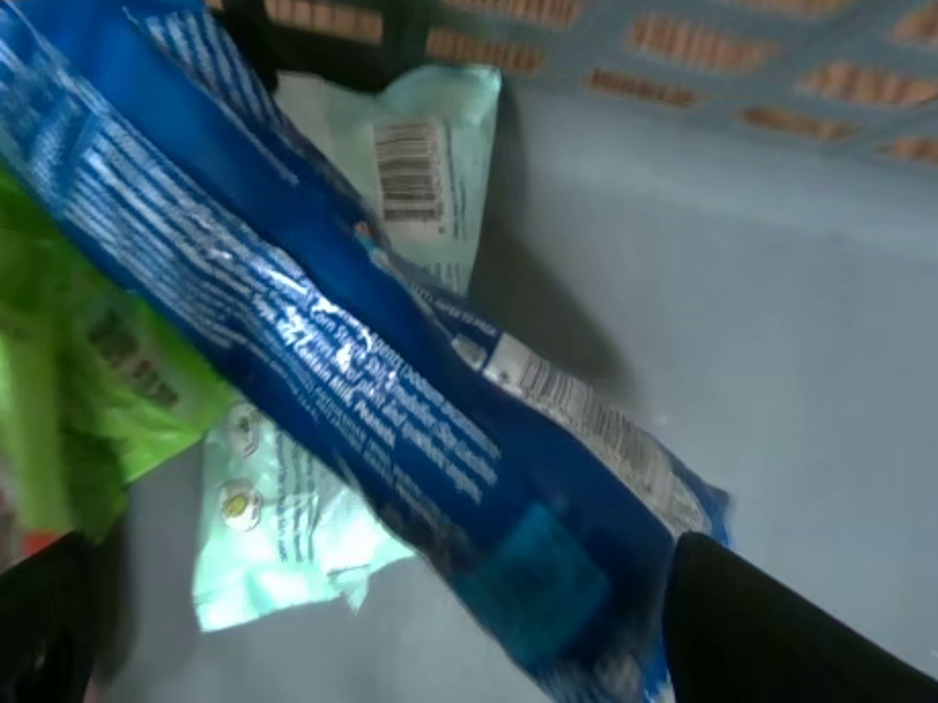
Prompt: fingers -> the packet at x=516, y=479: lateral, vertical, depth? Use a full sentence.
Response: My fingers reach the packet at x=516, y=479 once I move 2.0 centimetres to the right, 1.5 centimetres up and 0.2 centimetres forward.

